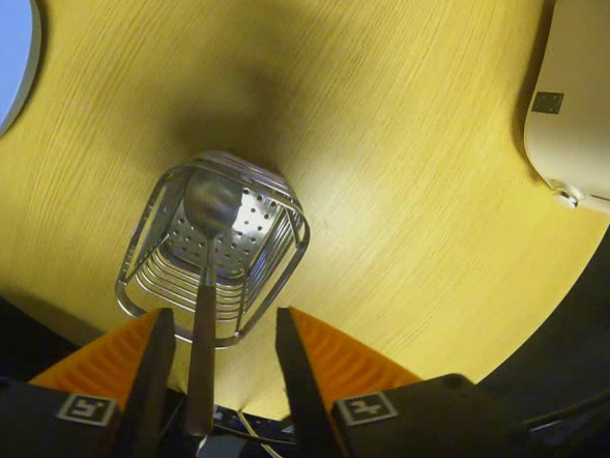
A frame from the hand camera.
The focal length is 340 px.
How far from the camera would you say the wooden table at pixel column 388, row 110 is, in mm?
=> approx. 235 mm
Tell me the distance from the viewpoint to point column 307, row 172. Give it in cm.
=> approx. 24.3 cm
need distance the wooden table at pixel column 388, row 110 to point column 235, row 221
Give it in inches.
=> approx. 5.8 in
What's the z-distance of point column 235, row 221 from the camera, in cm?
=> approx. 23.3 cm
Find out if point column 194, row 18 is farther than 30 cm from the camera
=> no
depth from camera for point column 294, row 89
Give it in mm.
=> approx. 222 mm
